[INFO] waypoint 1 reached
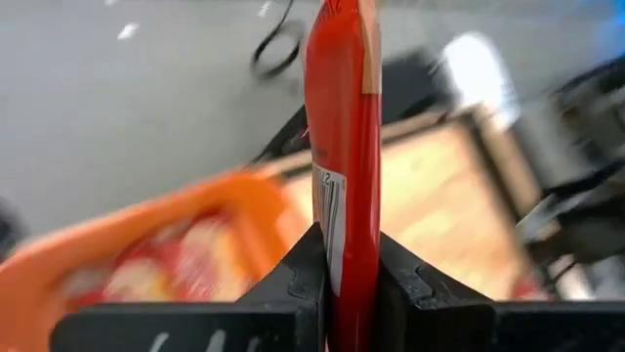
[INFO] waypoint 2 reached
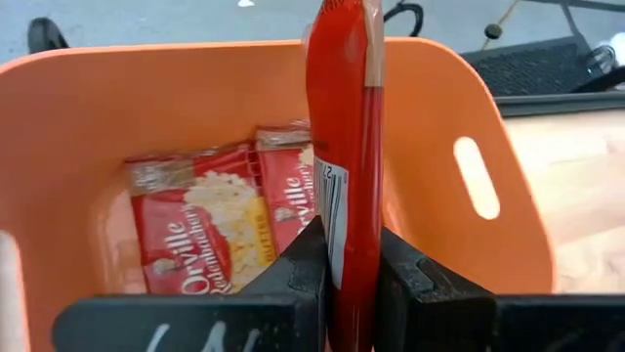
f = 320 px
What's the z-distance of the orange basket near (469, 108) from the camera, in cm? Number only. 22.2
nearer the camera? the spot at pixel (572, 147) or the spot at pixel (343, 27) spot at pixel (343, 27)
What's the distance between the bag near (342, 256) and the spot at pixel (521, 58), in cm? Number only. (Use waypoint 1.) 361.1
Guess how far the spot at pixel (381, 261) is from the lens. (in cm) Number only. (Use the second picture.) 7.5
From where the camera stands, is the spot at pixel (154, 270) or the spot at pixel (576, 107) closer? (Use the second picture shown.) spot at pixel (154, 270)
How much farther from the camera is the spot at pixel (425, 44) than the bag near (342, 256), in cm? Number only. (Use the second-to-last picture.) 214.9
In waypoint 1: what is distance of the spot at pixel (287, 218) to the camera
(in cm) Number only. 38.4
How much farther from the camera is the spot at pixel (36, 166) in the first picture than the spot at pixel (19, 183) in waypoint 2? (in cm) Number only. 82.9
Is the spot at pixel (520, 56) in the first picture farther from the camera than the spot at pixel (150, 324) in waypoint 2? Yes
